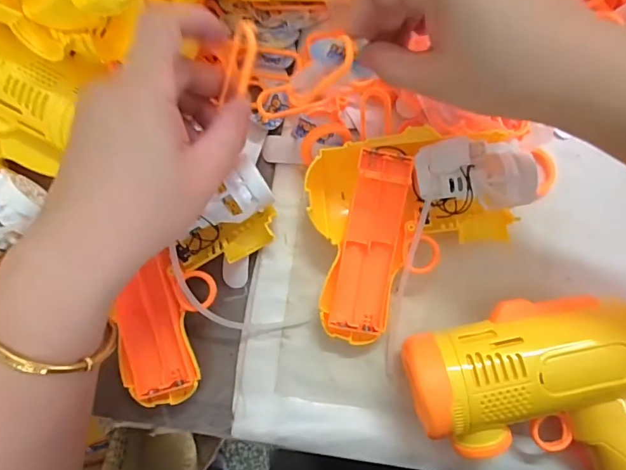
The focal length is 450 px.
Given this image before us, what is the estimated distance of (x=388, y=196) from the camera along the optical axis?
272mm

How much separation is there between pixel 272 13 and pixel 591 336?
285 mm

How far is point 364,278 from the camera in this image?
0.286 m

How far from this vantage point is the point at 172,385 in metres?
0.276

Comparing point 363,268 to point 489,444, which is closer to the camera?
point 489,444

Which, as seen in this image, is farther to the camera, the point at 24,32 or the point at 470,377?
the point at 24,32

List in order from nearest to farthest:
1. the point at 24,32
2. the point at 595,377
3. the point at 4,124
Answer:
the point at 595,377 < the point at 24,32 < the point at 4,124

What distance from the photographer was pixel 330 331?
27.2 cm

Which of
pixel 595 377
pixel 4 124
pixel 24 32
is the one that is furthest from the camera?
pixel 4 124

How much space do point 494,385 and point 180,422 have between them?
0.192 metres

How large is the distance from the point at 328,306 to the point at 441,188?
9.8cm

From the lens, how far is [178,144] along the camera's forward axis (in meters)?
0.202

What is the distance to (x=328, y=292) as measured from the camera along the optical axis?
272mm

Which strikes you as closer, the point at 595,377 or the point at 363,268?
the point at 595,377

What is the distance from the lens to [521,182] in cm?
25.1

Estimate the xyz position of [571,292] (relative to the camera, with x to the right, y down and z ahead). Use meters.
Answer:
(0.171, 0.038, 0.283)

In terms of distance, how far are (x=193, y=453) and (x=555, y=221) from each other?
1.440 feet

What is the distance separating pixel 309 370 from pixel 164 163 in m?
0.159

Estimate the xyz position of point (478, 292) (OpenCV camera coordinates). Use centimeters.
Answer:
(10.8, 3.8, 28.3)

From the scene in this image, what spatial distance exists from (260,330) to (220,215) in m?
0.078

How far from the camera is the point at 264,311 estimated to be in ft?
0.953

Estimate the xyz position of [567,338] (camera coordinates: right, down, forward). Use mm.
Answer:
(136, 55, 229)

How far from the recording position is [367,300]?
28.6 cm
